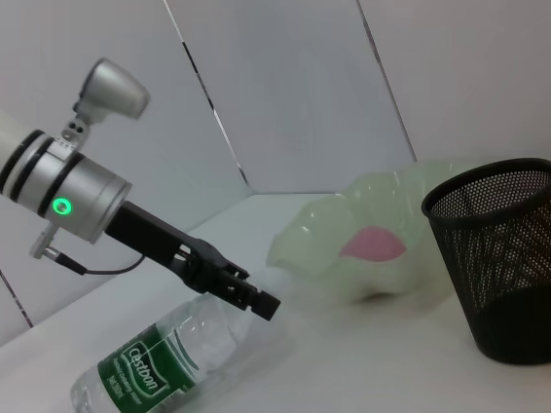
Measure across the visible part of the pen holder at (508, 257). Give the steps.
True size ≈ 12.9 cm
Opposite edges: (484, 166), (537, 364)
Size in the image = √((537 − 484)² + (364 − 166)²) = 205 px
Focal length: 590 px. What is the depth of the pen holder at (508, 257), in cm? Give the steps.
Depth = focal length × true size ÷ size in the image = 590 × 12.9 ÷ 205 = 37.1 cm
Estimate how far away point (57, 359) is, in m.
0.681
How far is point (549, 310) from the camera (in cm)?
34.9
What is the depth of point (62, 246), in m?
0.878
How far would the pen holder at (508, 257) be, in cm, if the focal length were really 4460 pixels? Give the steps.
Depth = focal length × true size ÷ size in the image = 4460 × 12.9 ÷ 205 = 280.7 cm
